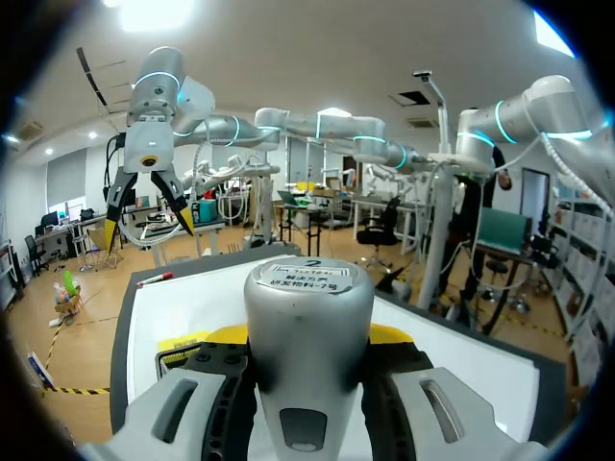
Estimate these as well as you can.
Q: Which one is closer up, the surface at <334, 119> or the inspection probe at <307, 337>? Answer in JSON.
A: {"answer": "inspection probe at <307, 337>"}
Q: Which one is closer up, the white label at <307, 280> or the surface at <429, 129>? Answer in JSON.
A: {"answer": "white label at <307, 280>"}
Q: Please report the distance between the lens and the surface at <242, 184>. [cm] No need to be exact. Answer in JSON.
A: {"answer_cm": 428}
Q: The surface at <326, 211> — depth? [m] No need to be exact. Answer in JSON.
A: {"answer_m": 2.42}
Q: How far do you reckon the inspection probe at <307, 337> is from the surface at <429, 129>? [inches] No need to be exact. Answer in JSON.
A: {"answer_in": 208}
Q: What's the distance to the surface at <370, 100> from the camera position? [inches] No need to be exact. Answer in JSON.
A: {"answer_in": 116}
